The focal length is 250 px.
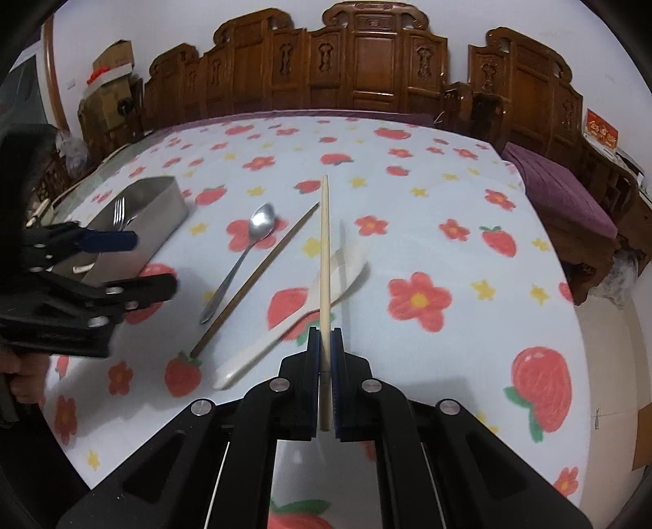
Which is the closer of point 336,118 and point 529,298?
point 529,298

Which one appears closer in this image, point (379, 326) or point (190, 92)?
point (379, 326)

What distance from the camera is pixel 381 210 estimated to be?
10.74 inches

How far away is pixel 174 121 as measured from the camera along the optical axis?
4.283 feet

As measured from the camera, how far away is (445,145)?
1.390ft

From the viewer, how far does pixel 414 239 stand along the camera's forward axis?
241 millimetres

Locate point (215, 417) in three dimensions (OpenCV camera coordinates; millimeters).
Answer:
(-33, 43, 61)

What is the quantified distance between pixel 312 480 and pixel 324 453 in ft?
0.065

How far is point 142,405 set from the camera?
0.453ft

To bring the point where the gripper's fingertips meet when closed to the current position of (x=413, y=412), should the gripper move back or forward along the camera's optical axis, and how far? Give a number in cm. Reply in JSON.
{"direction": "back", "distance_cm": 6.3}

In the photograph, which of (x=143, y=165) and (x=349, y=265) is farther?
(x=143, y=165)

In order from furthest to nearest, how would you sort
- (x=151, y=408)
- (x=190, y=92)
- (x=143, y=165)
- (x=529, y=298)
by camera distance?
(x=190, y=92) → (x=143, y=165) → (x=529, y=298) → (x=151, y=408)

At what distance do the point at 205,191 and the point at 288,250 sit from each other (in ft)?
0.656

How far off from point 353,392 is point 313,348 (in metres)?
0.032

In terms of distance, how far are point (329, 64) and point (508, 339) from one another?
1.336 metres

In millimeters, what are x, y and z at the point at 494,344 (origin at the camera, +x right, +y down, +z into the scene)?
(135, 55, 160)

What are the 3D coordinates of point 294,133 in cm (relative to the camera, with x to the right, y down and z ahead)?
(-6.5, -30.4, 47.6)

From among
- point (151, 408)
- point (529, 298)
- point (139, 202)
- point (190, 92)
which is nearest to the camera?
point (151, 408)

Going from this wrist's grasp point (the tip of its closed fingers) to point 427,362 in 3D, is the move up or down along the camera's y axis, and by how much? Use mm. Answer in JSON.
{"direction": "down", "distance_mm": 25}

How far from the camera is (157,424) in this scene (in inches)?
5.13

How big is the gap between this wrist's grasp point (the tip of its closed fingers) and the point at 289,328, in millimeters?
58

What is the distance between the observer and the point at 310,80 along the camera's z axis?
99.2cm

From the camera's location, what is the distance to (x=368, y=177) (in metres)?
0.324

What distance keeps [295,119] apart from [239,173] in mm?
328

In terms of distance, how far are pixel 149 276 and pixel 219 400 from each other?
9.4cm

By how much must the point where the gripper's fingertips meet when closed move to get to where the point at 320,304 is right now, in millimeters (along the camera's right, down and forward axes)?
(-3, -20, 9)

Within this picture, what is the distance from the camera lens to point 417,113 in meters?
0.943
